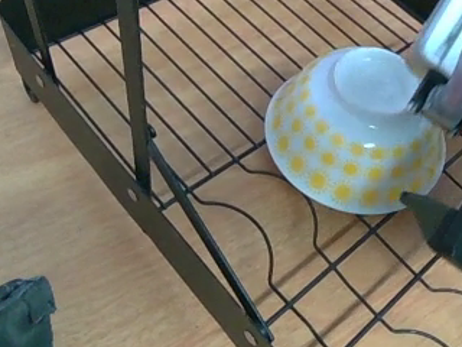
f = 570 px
Along the approach direction, how far must the gripper still advance to reach the sun-patterned bowl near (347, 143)?
Roughly 21.6 centimeters.
In a straight line, how far is the dish rack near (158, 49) from the fingertips?
Distance is 36.6 centimeters.
Should the hand be moved left or right to match up with the sun-patterned bowl?
Should be right.
